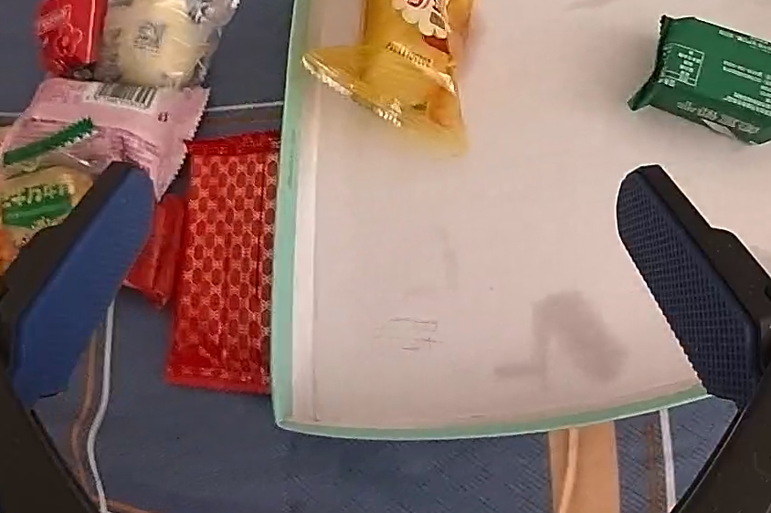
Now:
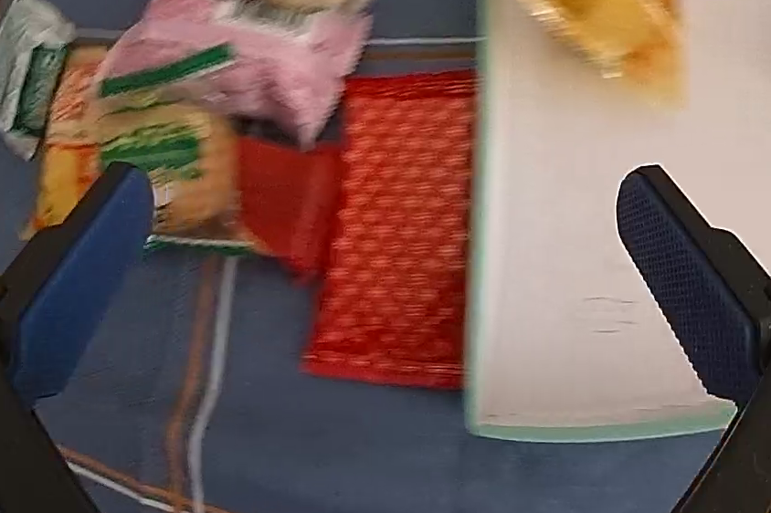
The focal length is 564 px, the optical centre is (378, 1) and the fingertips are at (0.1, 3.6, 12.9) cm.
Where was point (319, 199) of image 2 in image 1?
[169, 241]
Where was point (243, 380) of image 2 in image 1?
[123, 392]
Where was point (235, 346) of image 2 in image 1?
[116, 364]
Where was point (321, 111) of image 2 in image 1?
[167, 170]
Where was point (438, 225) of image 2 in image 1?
[260, 258]
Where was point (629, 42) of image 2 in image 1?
[414, 96]
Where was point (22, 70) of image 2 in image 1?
out of view
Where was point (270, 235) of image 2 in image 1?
[131, 272]
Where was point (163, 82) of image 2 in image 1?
[45, 151]
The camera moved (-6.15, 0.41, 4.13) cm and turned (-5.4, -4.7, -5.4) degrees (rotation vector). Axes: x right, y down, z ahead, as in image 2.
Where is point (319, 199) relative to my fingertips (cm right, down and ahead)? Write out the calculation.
In image 1: (169, 241)
Lens distortion: too large to triangulate
Estimated depth ~ 18.9 cm
Right of the camera ~ -2.1 cm
Down from the camera ~ 7.0 cm
Offset = (right, down, depth) - fingertips = (-2.1, 7.0, 18.9) - (0.1, 3.6, 12.9) = (-2.2, 3.4, 6.0) cm
Between the fingers? no
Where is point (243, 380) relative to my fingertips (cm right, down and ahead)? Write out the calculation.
In image 1: (123, 392)
Lens distortion: too large to triangulate
Estimated depth ~ 16.9 cm
Right of the camera ~ -5.0 cm
Down from the camera ~ 14.0 cm
Offset = (right, down, depth) - fingertips = (-5.0, 14.0, 16.9) - (0.1, 3.6, 12.9) = (-5.1, 10.4, 4.0) cm
Between the fingers? no
